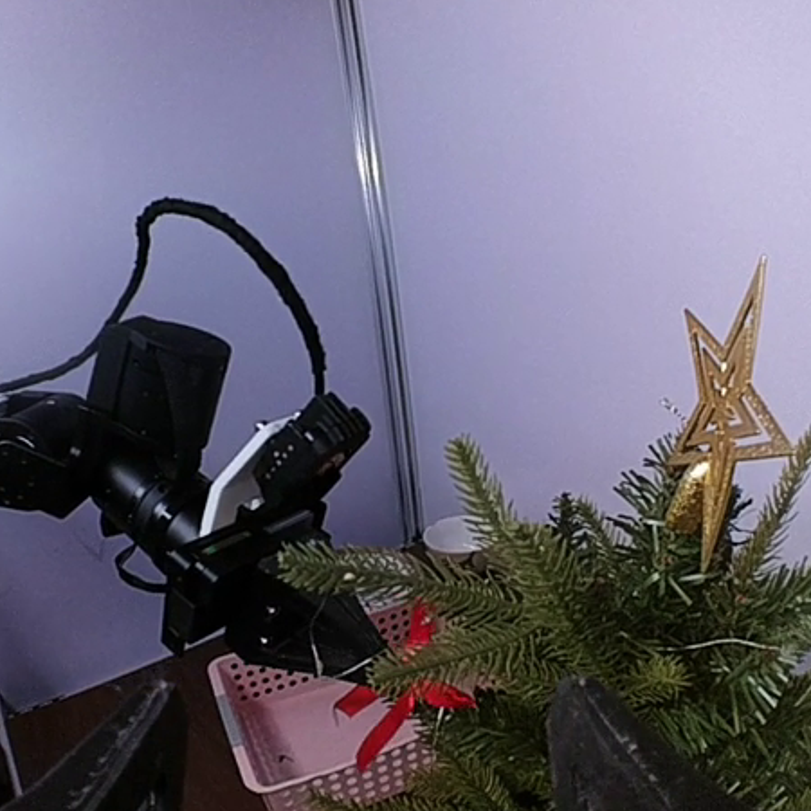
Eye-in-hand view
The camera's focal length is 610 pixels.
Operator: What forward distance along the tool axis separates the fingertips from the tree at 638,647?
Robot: Around 71 millimetres
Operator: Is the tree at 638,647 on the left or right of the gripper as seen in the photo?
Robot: Right
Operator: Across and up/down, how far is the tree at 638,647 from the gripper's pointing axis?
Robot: 95 millimetres right, then 68 millimetres down
